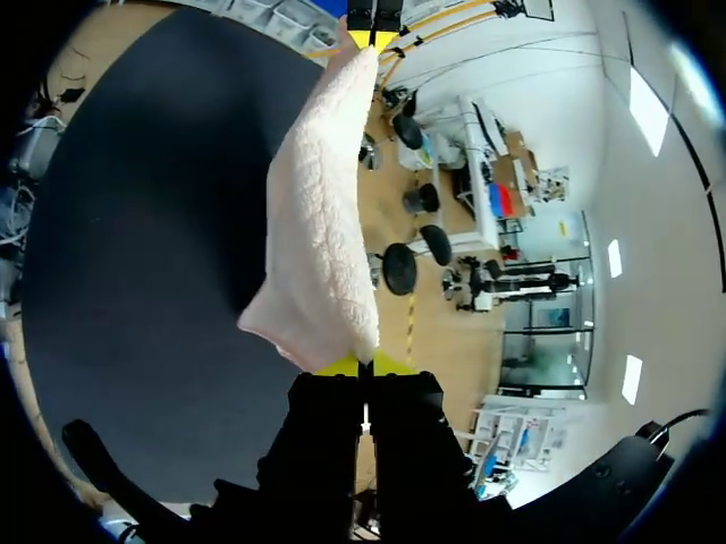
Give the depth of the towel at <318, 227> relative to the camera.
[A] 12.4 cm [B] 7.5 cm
A
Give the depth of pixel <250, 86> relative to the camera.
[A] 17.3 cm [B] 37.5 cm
B
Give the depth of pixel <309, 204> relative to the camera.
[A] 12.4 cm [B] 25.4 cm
A
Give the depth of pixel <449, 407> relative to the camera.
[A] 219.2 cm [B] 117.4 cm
A
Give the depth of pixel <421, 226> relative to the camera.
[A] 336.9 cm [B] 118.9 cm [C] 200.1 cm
C
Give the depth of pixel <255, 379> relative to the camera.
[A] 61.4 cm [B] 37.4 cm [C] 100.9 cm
B
